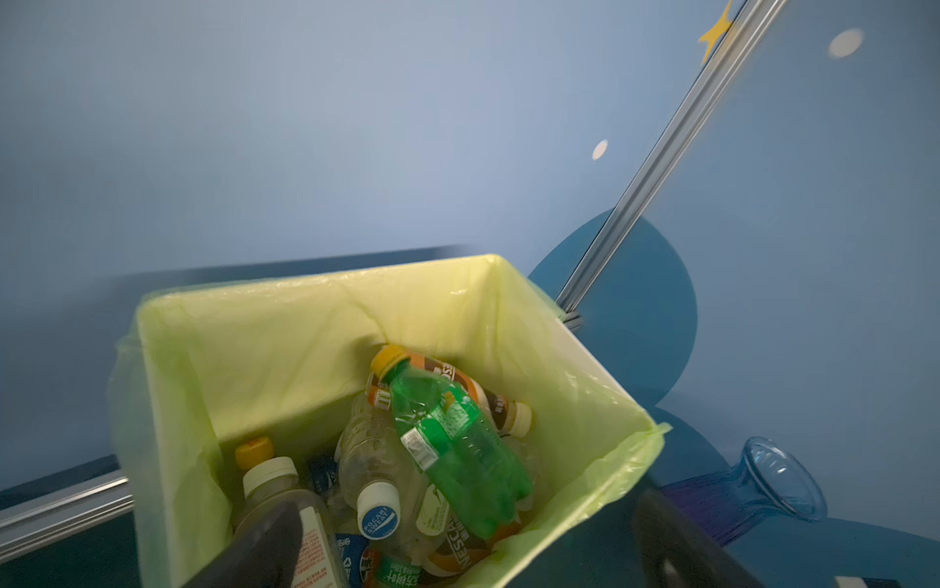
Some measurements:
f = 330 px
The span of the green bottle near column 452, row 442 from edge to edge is 6cm.
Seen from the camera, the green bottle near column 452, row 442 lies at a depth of 25cm.
